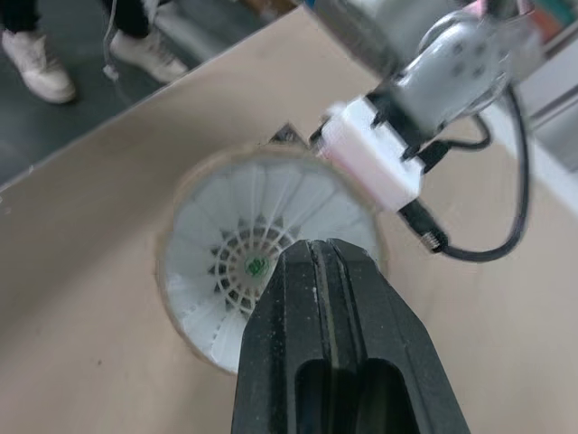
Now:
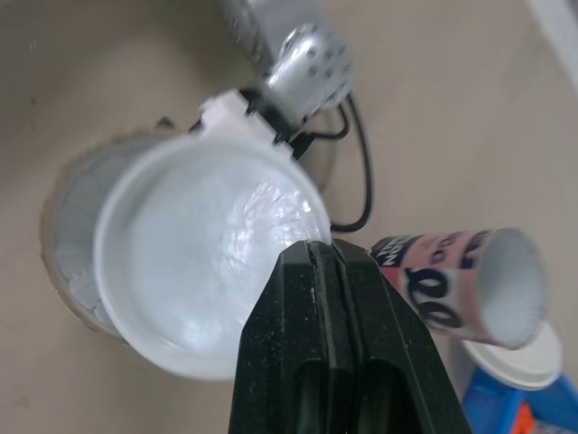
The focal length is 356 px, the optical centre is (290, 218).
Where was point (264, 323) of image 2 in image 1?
on the gripper
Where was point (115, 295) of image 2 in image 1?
moved
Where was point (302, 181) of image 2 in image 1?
moved
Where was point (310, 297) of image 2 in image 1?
on the gripper
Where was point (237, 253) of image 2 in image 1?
out of view
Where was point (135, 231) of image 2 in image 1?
moved
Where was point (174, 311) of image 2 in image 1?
out of view
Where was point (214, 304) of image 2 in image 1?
out of view
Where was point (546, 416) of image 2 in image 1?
out of view
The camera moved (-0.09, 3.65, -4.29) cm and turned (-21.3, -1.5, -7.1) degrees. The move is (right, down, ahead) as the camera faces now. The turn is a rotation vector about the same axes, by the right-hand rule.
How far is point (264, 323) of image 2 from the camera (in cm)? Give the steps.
Same point in image 1: it moves with the camera, so can't triangulate
Depth by eye ≈ 6.3 cm
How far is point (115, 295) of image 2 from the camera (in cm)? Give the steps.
Same point in image 1: it moved, so can't triangulate
Depth by eye ≈ 9.5 cm
